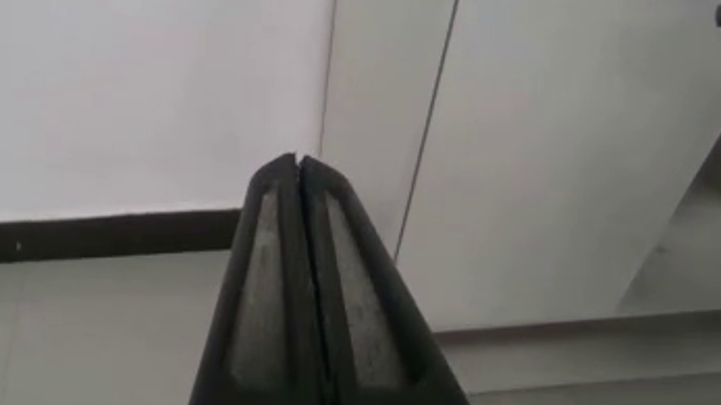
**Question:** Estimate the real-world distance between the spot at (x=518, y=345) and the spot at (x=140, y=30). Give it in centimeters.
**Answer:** approx 50.2 cm

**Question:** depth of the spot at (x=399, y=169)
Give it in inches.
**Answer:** Roughly 19.6 in.

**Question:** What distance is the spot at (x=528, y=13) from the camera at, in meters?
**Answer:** Approximately 0.406 m.

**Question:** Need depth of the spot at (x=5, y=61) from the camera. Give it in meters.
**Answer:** 0.568 m or so.

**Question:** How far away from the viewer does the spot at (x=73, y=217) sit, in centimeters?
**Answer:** Estimated at 69.7 cm.

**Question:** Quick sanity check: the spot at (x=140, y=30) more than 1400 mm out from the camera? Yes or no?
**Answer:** No.

